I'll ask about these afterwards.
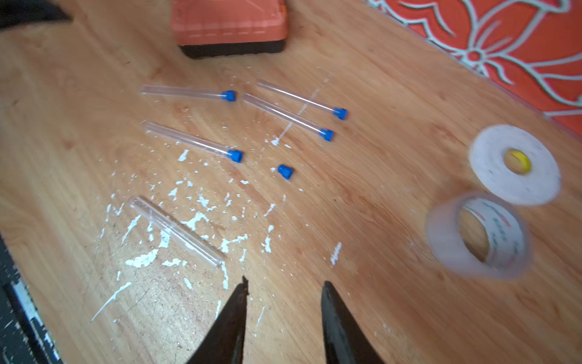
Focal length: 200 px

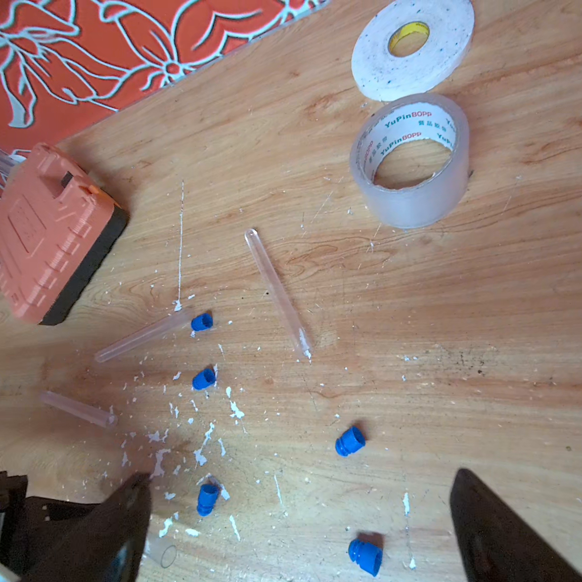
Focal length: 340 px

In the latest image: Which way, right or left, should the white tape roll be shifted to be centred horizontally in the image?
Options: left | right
left

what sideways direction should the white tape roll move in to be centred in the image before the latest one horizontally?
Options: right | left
left

